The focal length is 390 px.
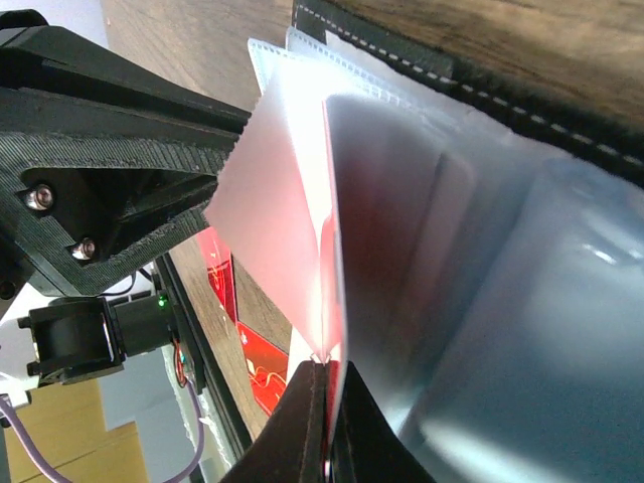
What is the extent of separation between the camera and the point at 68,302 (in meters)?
0.401

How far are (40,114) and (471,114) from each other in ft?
0.315

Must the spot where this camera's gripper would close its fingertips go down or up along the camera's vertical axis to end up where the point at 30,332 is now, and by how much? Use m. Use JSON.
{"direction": "down", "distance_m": 0.053}

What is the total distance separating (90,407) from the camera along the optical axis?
10.043 feet

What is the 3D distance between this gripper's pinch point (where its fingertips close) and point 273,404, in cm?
12.9

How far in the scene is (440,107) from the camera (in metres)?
0.067

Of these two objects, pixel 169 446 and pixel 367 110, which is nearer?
pixel 367 110

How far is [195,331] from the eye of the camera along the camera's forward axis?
411 millimetres

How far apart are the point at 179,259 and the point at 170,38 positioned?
0.217 metres

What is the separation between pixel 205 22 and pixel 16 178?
10.7cm

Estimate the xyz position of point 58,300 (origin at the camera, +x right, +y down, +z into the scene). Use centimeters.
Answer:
(-26.7, 6.0, 39.7)

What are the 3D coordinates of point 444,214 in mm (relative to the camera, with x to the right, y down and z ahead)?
(23, -5, 71)

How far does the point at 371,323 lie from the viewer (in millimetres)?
103

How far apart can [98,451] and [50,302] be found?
326.7 centimetres

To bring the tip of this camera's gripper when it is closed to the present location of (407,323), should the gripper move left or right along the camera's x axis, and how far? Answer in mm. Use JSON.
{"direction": "right", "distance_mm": 18}

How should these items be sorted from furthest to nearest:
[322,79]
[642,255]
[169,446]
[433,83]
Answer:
[169,446]
[322,79]
[433,83]
[642,255]

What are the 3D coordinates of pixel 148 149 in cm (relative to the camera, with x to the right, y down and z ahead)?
(-4.3, -2.3, 9.9)

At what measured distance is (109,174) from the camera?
132mm

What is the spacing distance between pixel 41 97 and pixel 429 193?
0.095 m

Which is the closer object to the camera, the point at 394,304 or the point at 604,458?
the point at 604,458

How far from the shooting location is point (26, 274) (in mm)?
121

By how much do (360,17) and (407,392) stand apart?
3.40 inches

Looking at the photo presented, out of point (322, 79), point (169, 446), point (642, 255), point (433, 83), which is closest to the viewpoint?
point (642, 255)

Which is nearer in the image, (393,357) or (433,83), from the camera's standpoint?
(433,83)

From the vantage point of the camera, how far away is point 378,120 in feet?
0.261

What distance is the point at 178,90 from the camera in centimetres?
11.2

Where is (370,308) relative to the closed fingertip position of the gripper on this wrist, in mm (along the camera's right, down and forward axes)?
(12, -17, 6)
